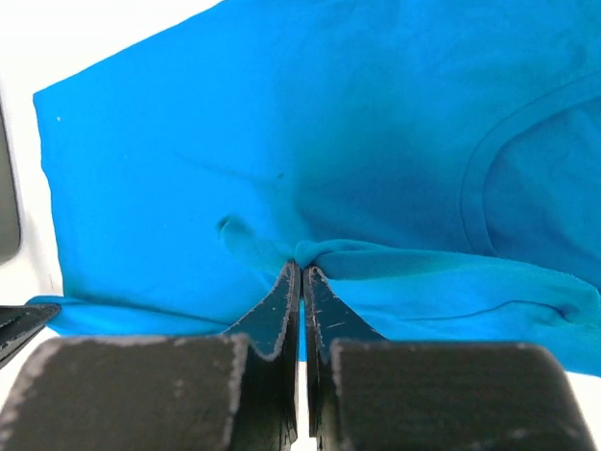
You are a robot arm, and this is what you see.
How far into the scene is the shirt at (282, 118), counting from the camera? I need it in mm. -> About 344 mm
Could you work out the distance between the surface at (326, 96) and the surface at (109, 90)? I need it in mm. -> About 284 mm
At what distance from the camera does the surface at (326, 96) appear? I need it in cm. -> About 32.2 cm
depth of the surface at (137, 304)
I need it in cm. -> About 45.0 cm
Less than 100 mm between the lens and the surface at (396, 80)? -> No
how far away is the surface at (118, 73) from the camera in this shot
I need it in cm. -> About 43.9 cm
